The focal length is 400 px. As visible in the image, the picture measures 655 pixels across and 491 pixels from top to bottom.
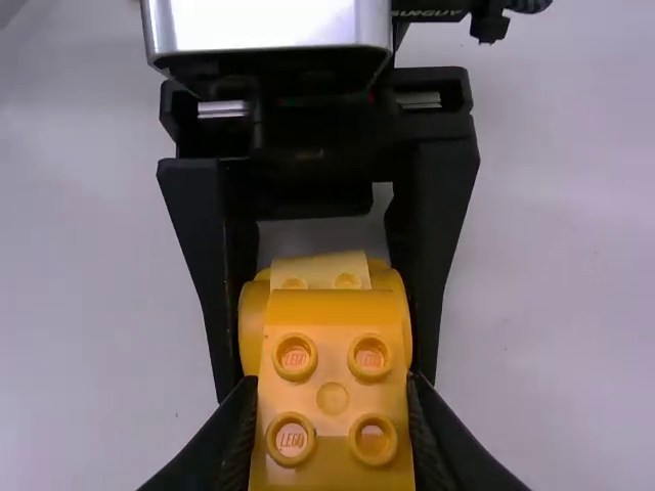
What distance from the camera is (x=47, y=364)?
0.157m

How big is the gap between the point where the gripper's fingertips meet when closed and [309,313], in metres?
0.020

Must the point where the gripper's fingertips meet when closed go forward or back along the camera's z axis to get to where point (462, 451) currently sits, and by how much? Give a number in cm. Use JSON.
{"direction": "back", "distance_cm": 3.5}

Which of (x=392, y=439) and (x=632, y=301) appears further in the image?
(x=632, y=301)

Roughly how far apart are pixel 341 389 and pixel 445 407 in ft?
0.075

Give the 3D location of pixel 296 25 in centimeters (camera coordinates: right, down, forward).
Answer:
(-0.6, -3.9, 7.0)

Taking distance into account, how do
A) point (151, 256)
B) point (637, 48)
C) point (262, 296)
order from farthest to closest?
1. point (637, 48)
2. point (151, 256)
3. point (262, 296)

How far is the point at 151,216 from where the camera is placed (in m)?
0.200

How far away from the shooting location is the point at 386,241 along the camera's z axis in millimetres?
183

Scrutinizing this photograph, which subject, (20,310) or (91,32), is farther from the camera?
(91,32)

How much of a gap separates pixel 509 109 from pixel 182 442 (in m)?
0.237

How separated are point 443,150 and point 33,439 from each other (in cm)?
17.1

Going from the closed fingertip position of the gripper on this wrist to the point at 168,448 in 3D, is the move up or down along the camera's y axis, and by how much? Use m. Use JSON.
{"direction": "down", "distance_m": 0.034}

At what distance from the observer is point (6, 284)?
18.1cm

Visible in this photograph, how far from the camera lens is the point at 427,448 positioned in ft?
0.219

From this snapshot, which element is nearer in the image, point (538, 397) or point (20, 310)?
point (538, 397)

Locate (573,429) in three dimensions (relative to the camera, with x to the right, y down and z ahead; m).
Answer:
(0.083, 0.060, 0.134)

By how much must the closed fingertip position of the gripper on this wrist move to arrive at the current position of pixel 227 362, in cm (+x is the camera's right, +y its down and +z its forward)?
(-3.2, 0.0, 2.9)

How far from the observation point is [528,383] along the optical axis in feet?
0.471

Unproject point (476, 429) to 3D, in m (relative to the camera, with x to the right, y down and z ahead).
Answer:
(0.050, 0.061, 0.136)

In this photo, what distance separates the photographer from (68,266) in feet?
0.607

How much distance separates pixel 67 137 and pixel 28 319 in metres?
0.126

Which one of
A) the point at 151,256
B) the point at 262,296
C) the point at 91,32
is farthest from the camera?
the point at 91,32

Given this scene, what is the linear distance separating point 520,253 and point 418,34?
196 mm

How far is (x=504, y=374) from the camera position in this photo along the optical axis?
14.6 cm

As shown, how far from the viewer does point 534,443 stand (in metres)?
0.132
